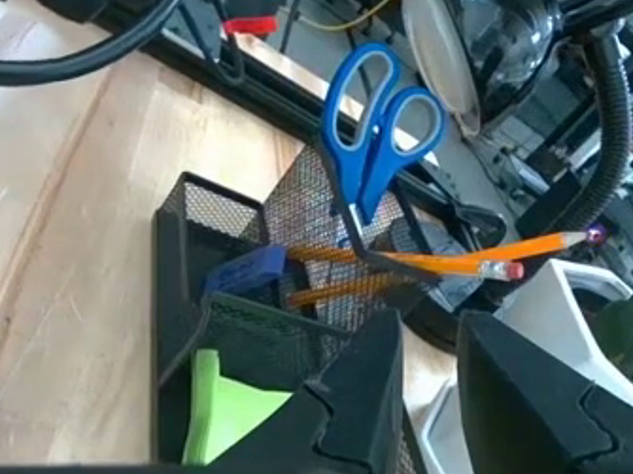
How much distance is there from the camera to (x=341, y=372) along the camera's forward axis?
0.256 ft

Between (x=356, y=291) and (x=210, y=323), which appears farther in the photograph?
(x=356, y=291)

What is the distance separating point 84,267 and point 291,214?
0.362ft

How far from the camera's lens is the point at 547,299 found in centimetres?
29.8

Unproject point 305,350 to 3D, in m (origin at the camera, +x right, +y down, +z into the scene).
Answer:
(-0.005, 0.056, 0.308)

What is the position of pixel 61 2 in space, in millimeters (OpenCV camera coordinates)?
(-128, -119, 323)

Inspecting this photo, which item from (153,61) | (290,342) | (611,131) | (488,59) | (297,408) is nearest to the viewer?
(297,408)

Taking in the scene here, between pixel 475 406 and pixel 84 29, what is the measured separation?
1.545ft

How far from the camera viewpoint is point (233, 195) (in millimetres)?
364

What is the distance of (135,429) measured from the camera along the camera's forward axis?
0.264 m

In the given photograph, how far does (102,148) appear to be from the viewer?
38.7 cm

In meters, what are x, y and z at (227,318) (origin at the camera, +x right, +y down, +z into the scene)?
(-0.038, 0.036, 0.275)

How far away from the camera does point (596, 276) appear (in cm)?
33.1

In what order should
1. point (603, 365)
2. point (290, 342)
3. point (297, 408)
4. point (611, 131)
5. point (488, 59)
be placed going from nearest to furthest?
point (297, 408) → point (603, 365) → point (290, 342) → point (488, 59) → point (611, 131)

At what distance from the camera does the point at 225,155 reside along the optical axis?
47.0 cm

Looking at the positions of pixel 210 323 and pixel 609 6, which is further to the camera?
pixel 609 6

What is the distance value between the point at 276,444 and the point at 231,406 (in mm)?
235

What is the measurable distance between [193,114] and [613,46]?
12.13 inches

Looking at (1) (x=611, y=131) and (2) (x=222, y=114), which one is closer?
(1) (x=611, y=131)

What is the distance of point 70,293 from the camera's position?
0.296 meters

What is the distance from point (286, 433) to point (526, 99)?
1.209 ft

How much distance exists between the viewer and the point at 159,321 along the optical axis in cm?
30.0

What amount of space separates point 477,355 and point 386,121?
262mm
